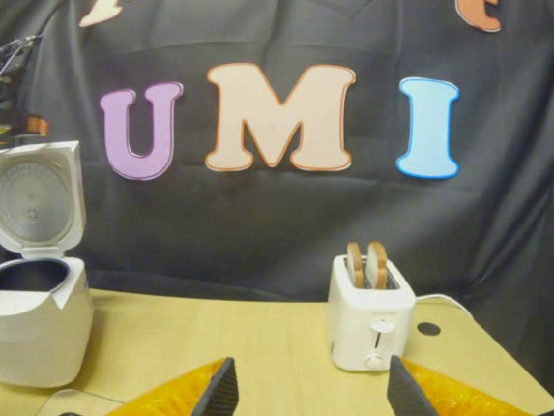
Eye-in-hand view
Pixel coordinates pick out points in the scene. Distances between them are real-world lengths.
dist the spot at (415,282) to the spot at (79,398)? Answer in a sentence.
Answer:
The direct distance between the spot at (415,282) and the spot at (79,398) works out to 847 millimetres.
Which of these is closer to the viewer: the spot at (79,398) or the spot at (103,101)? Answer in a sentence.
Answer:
Depth-wise, of the spot at (79,398) and the spot at (103,101), the nearer is the spot at (79,398).
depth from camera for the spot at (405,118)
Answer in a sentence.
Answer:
Seen from the camera, the spot at (405,118) lies at a depth of 720 millimetres.
